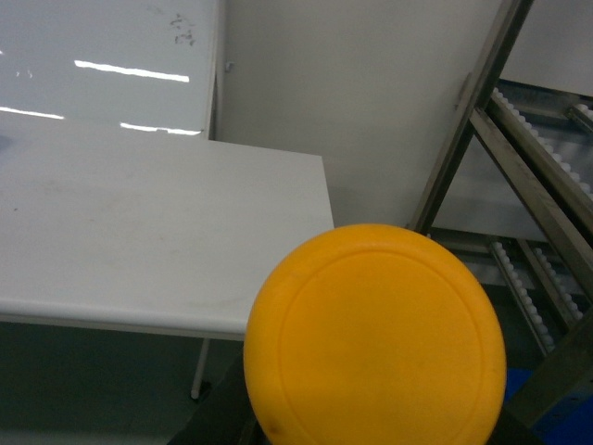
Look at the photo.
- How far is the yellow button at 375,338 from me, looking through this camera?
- 6 cm
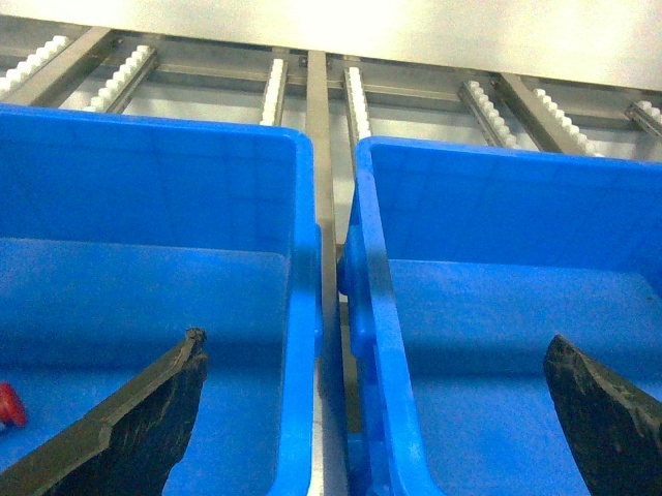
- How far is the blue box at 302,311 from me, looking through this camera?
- 25 cm
